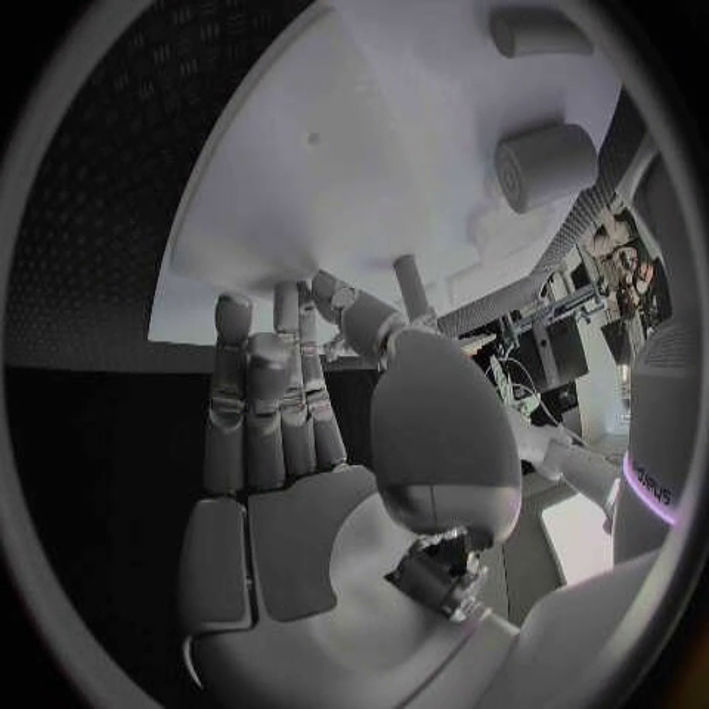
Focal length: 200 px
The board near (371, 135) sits 5 centimeters from the camera.
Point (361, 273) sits 13 centimeters from the camera.
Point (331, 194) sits 7 centimeters from the camera.
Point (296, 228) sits 8 centimeters from the camera.
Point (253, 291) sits 12 centimeters from the camera.
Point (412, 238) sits 11 centimeters from the camera.
